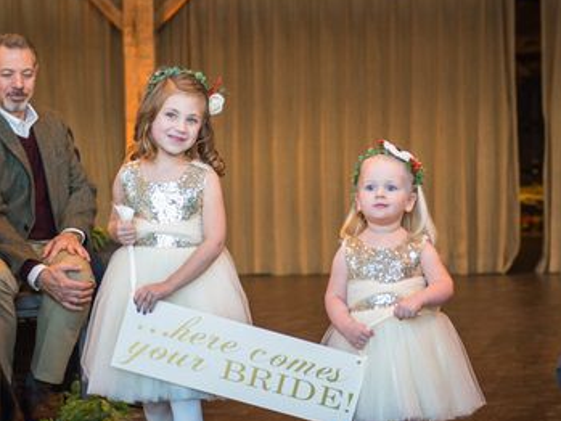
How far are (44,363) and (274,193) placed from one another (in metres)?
7.32

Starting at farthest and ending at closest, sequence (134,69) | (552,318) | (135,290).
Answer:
1. (134,69)
2. (552,318)
3. (135,290)

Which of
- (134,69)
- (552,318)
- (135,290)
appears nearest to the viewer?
(135,290)

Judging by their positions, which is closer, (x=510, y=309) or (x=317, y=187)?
(x=510, y=309)

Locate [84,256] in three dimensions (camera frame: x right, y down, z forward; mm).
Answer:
(-672, 157, 5056)

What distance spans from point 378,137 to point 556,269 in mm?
1807

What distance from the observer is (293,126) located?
12228 mm

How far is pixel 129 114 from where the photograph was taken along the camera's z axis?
10671 millimetres

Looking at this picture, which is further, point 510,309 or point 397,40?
point 397,40

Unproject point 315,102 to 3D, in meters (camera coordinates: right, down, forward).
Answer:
(0.29, -0.90, 12.20)

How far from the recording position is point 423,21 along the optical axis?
475 inches

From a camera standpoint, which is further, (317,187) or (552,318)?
(317,187)

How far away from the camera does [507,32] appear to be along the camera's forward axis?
12.0m

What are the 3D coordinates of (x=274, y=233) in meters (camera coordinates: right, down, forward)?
(-0.05, 0.19, 12.30)

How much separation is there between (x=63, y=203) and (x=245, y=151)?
277 inches

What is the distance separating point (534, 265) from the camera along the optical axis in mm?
12275

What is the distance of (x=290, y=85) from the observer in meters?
12.3

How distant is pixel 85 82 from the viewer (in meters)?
12.5

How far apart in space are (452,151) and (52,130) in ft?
23.1

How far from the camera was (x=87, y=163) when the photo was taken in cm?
1258

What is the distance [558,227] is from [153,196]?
830 cm

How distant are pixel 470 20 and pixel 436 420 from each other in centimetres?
859

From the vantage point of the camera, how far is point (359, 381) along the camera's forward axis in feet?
12.1
